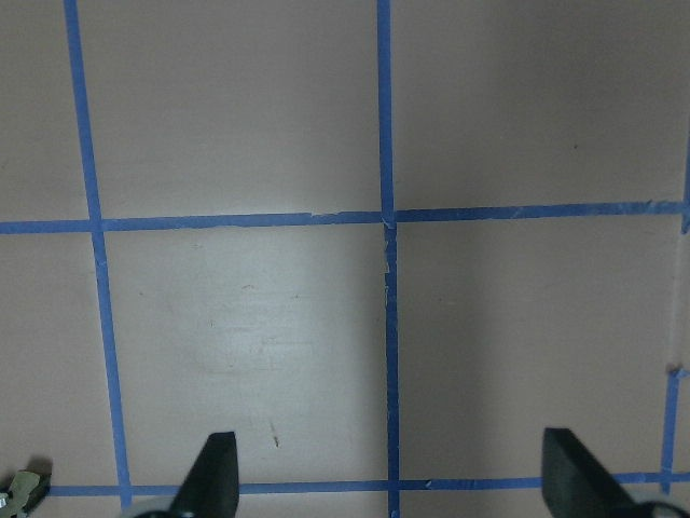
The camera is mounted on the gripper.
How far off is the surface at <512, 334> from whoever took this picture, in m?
roughly 0.422 meters
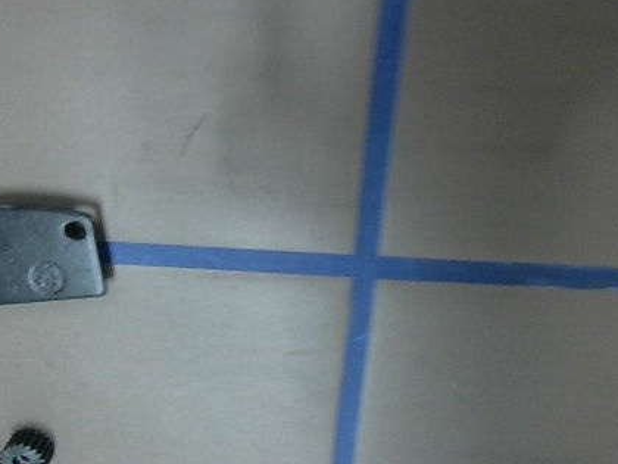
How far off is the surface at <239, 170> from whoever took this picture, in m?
roughly 0.292 meters
